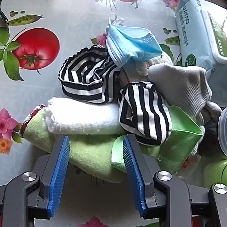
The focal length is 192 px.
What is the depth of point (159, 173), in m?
0.08
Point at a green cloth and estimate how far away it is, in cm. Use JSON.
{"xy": [95, 156], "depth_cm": 17.3}
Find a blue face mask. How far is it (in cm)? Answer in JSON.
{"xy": [133, 44], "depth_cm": 20.2}
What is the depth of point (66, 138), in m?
0.12
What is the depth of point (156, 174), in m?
0.08
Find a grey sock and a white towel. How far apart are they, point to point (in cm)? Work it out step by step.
Grey sock: at (182, 81), depth ≈ 17.1 cm
White towel: at (83, 116), depth ≈ 17.8 cm
Gap in the image plane ≈ 10.1 cm
Depth gap = 17.8 - 17.1 = 0.7 cm
Distance = √(gap in the image plane² + depth gap²) = √(10.1² + 0.7²) = 10.1 cm
